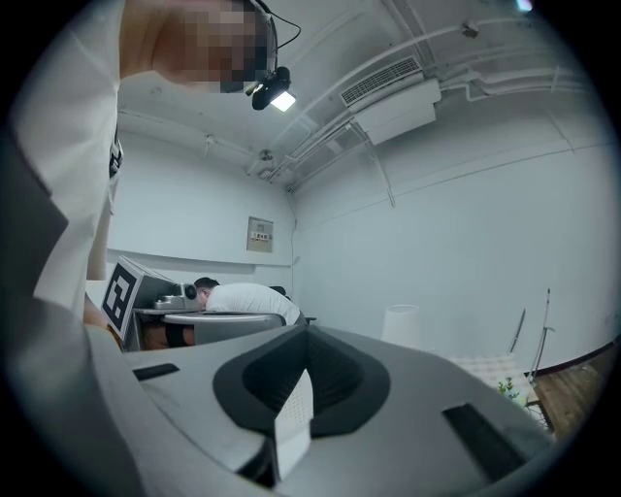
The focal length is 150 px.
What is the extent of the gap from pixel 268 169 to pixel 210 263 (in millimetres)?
1792

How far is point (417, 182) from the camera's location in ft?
4.49

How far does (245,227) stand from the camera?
214.0cm

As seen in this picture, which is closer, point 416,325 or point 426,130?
point 416,325

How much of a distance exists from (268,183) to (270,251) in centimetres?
128.3

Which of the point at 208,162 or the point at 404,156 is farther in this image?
the point at 208,162

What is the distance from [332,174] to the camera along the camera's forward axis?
230.2cm

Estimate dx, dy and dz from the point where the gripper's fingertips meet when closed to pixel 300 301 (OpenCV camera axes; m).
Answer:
(-0.163, 0.919, 2.352)

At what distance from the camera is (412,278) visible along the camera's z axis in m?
1.31

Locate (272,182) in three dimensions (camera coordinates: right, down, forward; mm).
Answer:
(-728, -1213, 2642)

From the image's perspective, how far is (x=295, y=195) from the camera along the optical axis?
2954 mm

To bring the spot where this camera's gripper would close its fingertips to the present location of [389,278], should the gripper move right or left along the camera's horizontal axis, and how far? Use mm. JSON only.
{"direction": "right", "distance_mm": 895}

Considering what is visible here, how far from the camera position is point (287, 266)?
2637 mm

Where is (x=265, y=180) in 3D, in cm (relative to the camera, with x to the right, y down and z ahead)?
(-83.1, -122.8, 252.9)

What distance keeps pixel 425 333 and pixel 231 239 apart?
263.5 centimetres

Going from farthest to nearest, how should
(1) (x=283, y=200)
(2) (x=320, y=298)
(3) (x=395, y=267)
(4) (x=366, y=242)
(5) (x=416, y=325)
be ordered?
1. (1) (x=283, y=200)
2. (2) (x=320, y=298)
3. (4) (x=366, y=242)
4. (3) (x=395, y=267)
5. (5) (x=416, y=325)

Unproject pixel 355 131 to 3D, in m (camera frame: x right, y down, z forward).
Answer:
(0.623, -1.564, 1.653)

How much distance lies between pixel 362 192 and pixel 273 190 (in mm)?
1636

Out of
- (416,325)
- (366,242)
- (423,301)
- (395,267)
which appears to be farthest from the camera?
(366,242)

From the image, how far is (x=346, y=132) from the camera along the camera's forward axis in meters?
1.82

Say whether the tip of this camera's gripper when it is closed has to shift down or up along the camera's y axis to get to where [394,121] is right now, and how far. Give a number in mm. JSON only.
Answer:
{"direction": "up", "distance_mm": 1451}

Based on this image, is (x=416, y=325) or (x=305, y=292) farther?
(x=305, y=292)

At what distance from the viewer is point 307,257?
97.50 inches

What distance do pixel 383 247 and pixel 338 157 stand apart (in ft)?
5.19

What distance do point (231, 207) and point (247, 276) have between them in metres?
1.07

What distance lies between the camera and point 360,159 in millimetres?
1937

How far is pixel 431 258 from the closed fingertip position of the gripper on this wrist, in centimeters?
164.4
